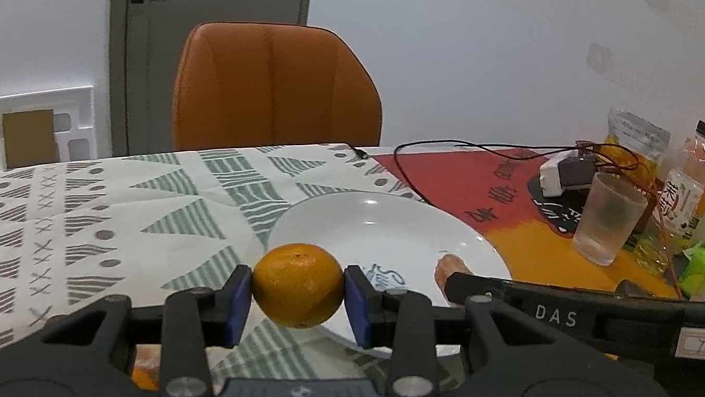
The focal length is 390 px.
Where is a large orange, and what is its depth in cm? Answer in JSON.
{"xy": [297, 281], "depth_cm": 14.1}
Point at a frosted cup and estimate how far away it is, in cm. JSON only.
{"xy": [614, 206], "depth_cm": 34.6}
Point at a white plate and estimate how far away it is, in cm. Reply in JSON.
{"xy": [395, 237], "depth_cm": 36.5}
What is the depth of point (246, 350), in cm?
24.2
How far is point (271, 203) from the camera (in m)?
0.413
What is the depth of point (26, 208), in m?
0.342
